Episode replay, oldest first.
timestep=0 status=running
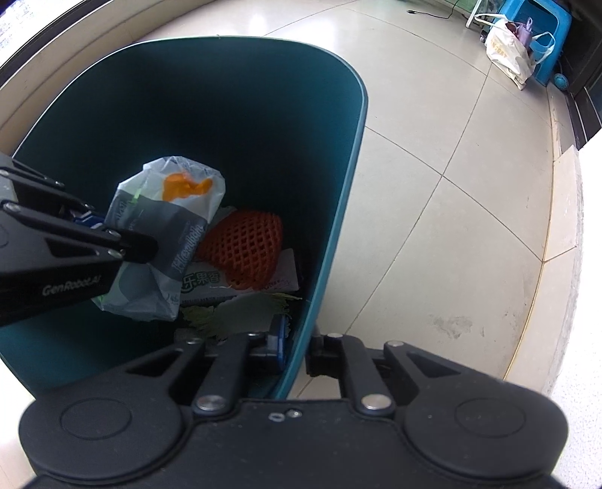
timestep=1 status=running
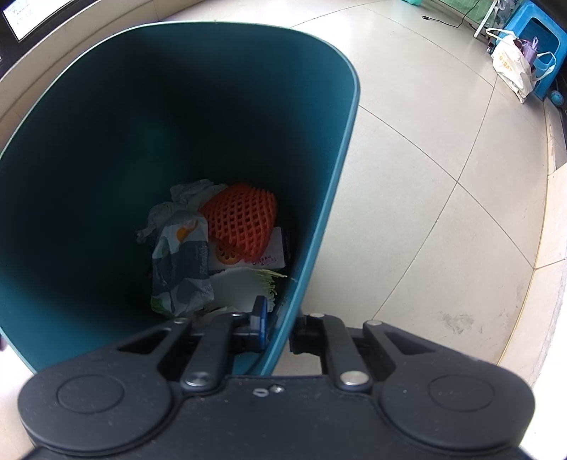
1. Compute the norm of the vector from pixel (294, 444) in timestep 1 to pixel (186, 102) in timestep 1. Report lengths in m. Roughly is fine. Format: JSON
{"answer_m": 0.21}
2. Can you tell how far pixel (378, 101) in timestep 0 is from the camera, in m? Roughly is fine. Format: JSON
{"answer_m": 0.49}
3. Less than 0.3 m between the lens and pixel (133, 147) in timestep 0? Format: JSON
{"answer": true}
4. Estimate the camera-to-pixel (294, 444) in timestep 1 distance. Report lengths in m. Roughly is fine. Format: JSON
{"answer_m": 0.04}
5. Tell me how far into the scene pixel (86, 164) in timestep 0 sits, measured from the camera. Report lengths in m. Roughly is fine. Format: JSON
{"answer_m": 0.16}
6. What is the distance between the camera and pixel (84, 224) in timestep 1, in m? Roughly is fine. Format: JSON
{"answer_m": 0.18}
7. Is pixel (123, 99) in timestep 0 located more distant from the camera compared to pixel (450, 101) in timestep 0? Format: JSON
{"answer": false}
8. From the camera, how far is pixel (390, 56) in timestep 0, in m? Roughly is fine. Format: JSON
{"answer_m": 0.56}
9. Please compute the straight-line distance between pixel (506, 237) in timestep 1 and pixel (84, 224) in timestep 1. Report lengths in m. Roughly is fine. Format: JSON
{"answer_m": 0.64}
